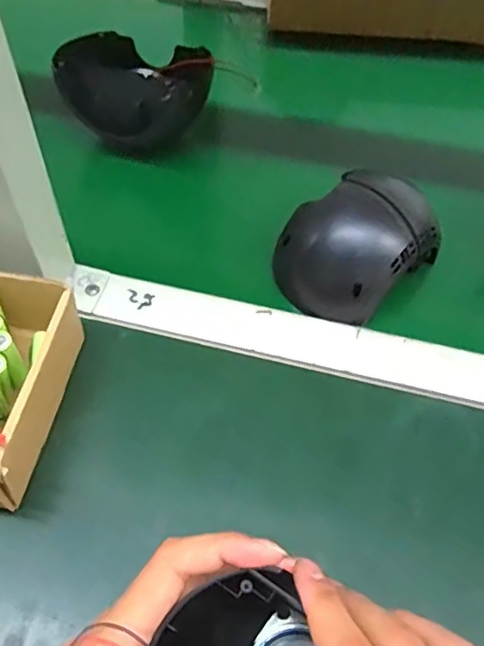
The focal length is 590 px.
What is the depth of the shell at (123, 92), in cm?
49.8
